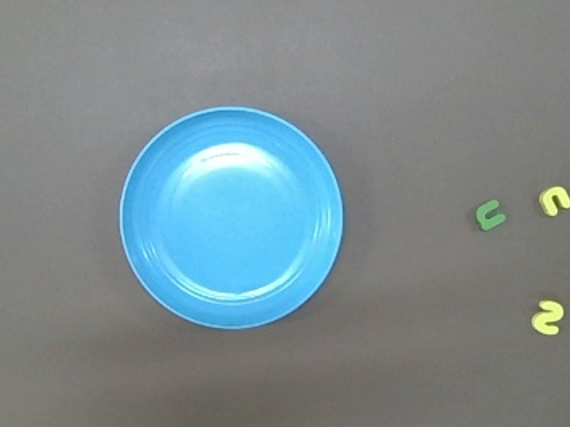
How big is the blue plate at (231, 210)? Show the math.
Real size ≈ 19.8 cm
Edge pixels: (231, 107), (231, 328)
Size in pixels = 328 − 107 = 221 px
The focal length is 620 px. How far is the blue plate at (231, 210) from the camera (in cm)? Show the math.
Distance from the camera = focal length × real size / size in pixels = 620 × 19.8 / 221 = 55.5 cm
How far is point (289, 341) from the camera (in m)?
0.587
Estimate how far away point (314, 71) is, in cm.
56.0
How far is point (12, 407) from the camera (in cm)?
59.3
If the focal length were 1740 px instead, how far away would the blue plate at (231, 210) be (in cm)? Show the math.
Distance from the camera = focal length × real size / size in pixels = 1740 × 19.8 / 221 = 155.9 cm
